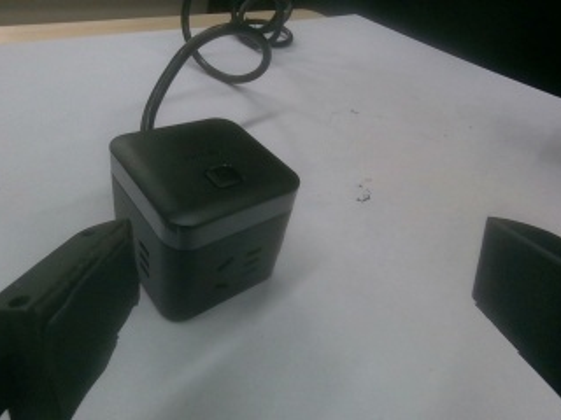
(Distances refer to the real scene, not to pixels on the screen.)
Between the spot at pixel <269, 324> and the spot at pixel <290, 44>, how far is it? No need to be exact. Tell me briefly. Somewhere around 0.38 m.
depth from camera for the spot at pixel <351, 161>
No need to be exact. Tell me briefly. Close to 0.29 m.
Could you work out the distance between the spot at pixel <351, 161> and the spot at pixel <372, 84>? No need to be exact. Tell me briefly. Straight line: 0.17 m.
Can you estimate how far the spot at pixel <342, 98> is from the spot at pixel <276, 144>? No need to be exact. Tell me briefly. It comes to 0.12 m.
Could you estimate how far the spot at pixel <372, 84> is from the camera? No need to be exact. Tell me briefly. 0.42 m, roughly.
Depth to the spot at pixel <290, 44>, please. No need to be exact. Tell me briefly. Its depth is about 0.46 m.
in the picture how much farther away the spot at pixel <342, 98> is than the spot at pixel <191, 181>
No need to be exact. Tell me briefly. Around 0.23 m, I think.
Can you tell how far the spot at pixel <276, 144> is from the camera? No need to be exact. Tell me briefly. The camera is 0.28 m from the spot at pixel <276, 144>.
